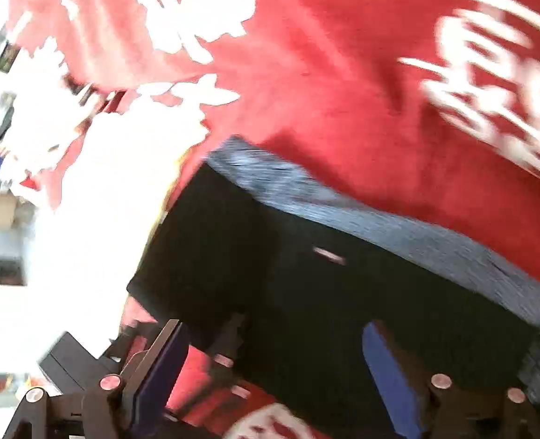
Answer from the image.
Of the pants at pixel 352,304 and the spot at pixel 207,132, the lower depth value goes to the pants at pixel 352,304.
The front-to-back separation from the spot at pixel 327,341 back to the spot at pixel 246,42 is 38 mm.
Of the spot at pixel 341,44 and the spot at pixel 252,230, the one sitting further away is the spot at pixel 252,230.
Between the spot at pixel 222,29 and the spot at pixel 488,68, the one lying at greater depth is the spot at pixel 222,29.
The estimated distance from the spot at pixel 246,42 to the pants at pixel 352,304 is 257 mm.
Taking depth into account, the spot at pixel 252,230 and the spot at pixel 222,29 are 204 mm apart.
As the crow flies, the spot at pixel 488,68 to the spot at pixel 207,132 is 346 mm.
